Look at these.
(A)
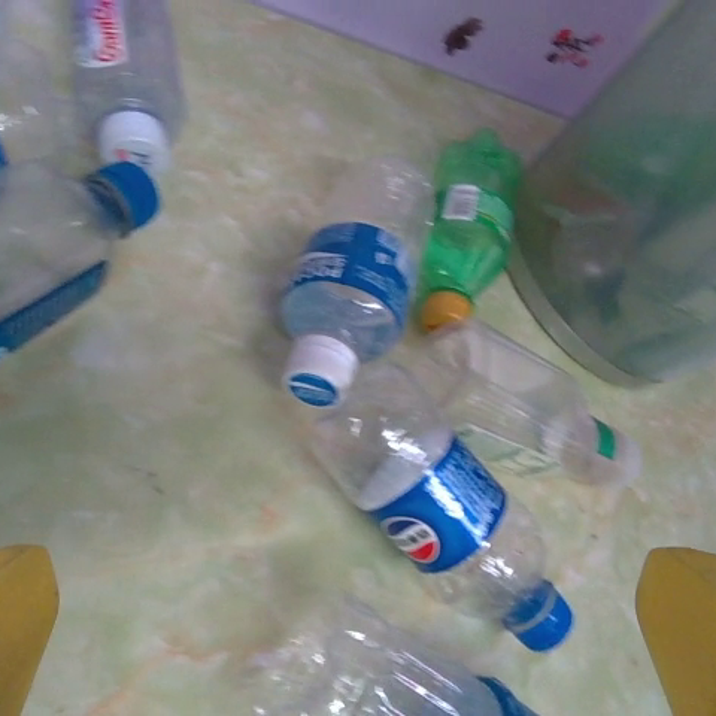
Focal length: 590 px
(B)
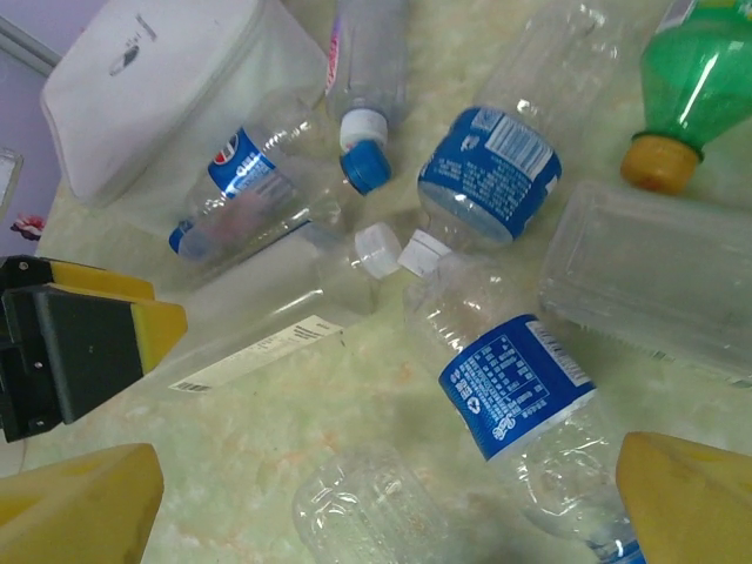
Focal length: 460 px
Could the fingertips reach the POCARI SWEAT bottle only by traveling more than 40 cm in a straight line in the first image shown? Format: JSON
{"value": false}
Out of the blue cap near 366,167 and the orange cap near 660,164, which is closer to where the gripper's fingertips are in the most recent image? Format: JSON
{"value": "orange cap"}
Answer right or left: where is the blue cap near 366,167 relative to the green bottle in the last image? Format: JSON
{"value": "left"}
